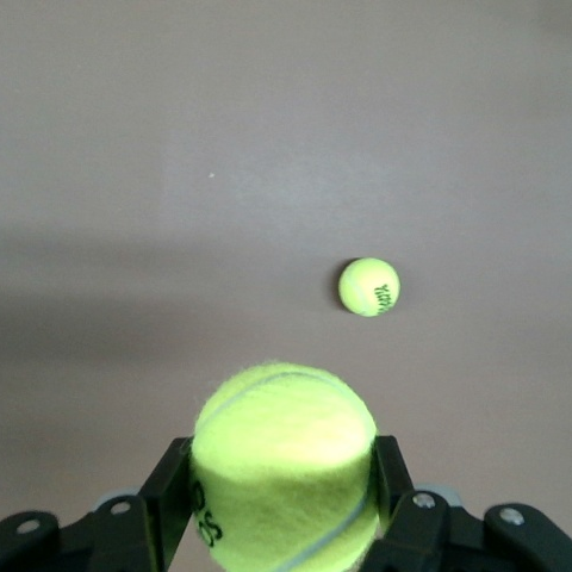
Q1. If the arm drove the camera straight at either of the yellow-green tennis ball at pixel 284,459 or the small ball at pixel 370,286 at the same speed, which would leave more time to stop before impact?
A1. the small ball

Q2. When shrinking the frame from the right edge only, which survives the crop longest, the small ball at pixel 370,286 or the yellow-green tennis ball at pixel 284,459?
A2. the yellow-green tennis ball

Q3. Which side edge of the image is the yellow-green tennis ball at pixel 284,459 not nearer to than the small ball at pixel 370,286, right or left?
A3. right

